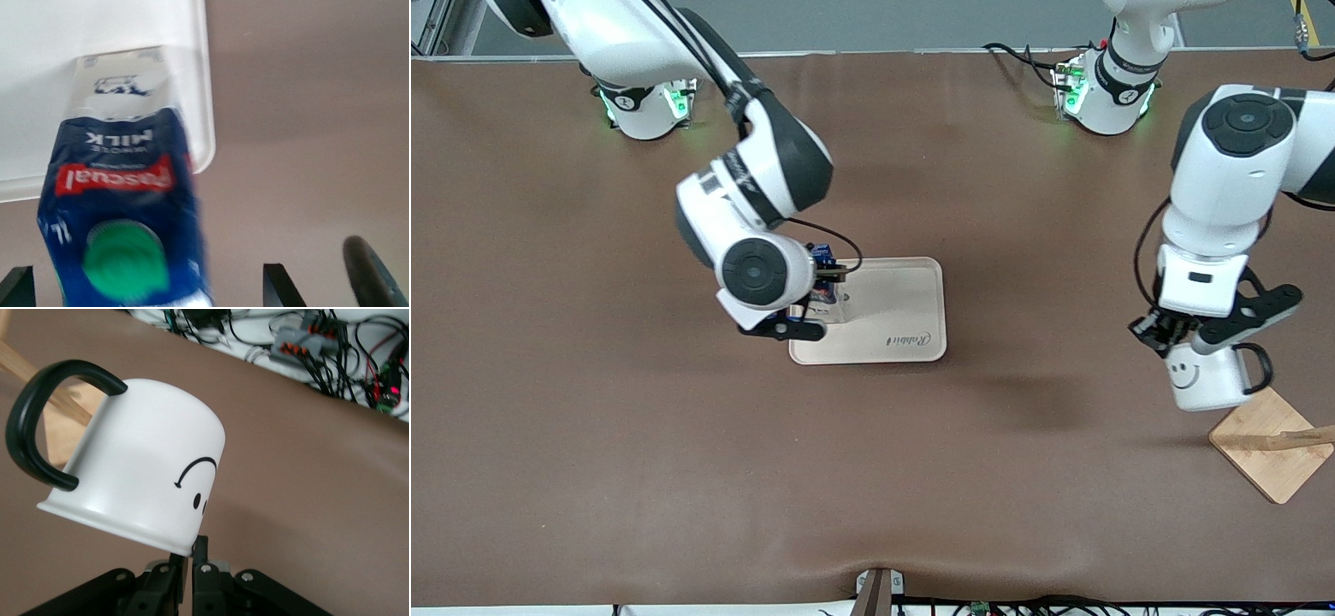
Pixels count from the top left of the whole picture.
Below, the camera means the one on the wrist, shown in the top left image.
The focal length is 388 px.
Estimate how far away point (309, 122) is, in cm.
38.0
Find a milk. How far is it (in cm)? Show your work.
Position in the image: (124, 223)
Edges: (38, 207), (192, 184)
Span in pixels = sqrt((192 - 38)^2 + (207 - 184)^2) = 156 px
Actual span ≈ 7.0 cm
Distance = focal length * actual span / span in pixels = 388 * 7.0 / 156 = 17.4 cm
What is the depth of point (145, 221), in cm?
16.3
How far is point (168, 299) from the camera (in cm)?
16.3
